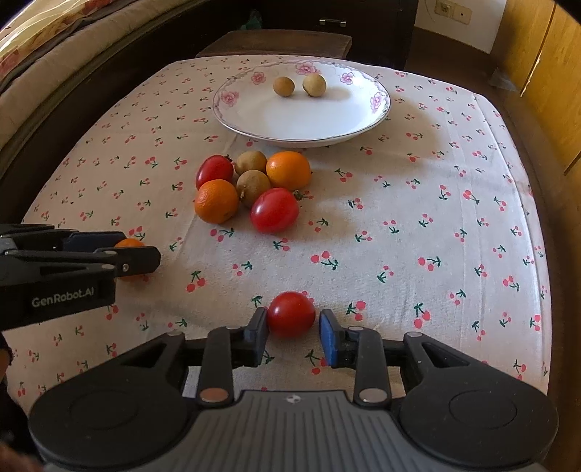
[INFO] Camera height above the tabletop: 0.17 metres
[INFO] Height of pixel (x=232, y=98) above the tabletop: 0.02 metres
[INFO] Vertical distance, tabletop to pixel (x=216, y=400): 0.11 metres
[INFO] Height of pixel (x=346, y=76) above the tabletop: 0.02 metres
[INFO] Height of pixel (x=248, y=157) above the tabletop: 0.02 metres
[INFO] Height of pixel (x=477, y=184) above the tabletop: 0.00 metres
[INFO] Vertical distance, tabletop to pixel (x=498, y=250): 0.00 metres
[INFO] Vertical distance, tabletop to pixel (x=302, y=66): 0.02 metres
